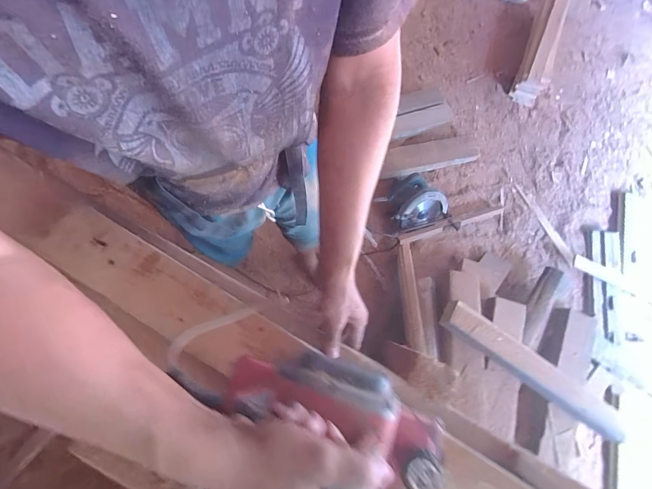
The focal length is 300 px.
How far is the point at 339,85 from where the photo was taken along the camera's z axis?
1.001 feet

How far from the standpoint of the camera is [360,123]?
31.8cm

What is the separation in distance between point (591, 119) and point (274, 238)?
57.03 inches

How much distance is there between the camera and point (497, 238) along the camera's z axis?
1.201 meters

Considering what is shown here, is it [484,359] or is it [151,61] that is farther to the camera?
[484,359]

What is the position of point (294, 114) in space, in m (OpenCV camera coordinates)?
(-0.029, -0.122, 0.286)

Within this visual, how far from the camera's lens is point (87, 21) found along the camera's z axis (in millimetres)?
153

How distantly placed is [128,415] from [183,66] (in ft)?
0.766

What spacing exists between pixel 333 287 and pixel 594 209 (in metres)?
1.296

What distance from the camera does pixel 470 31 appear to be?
56.91 inches

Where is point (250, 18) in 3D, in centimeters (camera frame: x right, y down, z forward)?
(-4.8, -14.4, 19.3)

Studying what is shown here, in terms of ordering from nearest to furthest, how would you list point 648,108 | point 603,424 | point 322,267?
point 322,267, point 603,424, point 648,108

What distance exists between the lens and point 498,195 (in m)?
1.256

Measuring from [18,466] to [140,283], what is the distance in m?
1.023

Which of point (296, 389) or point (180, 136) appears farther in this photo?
point (296, 389)

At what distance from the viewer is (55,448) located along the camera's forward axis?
0.966m

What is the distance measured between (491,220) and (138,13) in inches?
51.25

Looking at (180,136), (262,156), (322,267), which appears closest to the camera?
(180,136)

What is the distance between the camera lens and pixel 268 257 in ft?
4.081

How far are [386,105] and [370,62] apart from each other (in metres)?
0.043

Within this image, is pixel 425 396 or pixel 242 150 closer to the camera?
pixel 242 150

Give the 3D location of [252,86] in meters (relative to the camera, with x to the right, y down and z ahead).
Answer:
(-0.058, -0.124, 0.238)

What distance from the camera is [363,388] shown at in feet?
1.111
